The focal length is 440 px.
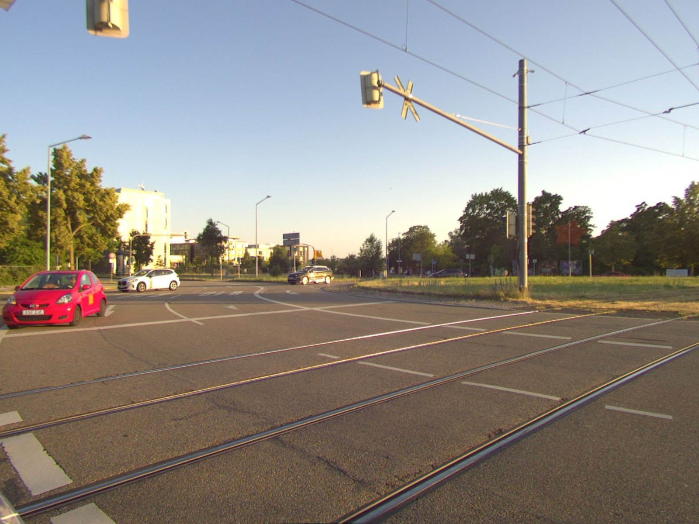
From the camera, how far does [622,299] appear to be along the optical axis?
1699cm

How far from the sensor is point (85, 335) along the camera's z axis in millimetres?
9307

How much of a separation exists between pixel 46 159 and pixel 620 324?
106 ft

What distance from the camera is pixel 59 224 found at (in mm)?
30386

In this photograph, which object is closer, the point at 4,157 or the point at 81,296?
the point at 81,296

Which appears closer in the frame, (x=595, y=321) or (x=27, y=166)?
(x=595, y=321)

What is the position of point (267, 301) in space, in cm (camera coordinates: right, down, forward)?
(-348, 161, 1827)

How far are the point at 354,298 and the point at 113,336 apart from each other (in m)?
11.3

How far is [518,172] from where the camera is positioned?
53.9 ft

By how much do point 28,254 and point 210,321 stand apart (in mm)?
42541

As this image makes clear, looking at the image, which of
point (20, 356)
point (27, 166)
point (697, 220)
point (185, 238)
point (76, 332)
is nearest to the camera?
point (20, 356)

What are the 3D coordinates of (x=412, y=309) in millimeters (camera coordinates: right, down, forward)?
(1985, 1492, 14140)

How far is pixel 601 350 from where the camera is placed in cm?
761

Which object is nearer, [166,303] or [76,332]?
[76,332]

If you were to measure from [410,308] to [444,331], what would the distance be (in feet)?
16.1

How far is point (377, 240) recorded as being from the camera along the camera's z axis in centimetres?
7647

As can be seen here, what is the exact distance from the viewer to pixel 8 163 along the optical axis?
75.5 feet

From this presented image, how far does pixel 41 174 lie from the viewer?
31.4m

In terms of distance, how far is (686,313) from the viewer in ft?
41.0

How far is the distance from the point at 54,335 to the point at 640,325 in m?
13.2

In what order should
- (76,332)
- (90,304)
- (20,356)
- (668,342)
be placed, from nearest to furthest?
(20,356)
(668,342)
(76,332)
(90,304)

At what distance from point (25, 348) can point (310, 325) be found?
592 centimetres

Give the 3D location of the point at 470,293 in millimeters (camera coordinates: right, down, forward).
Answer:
(4696, 1201, 17420)
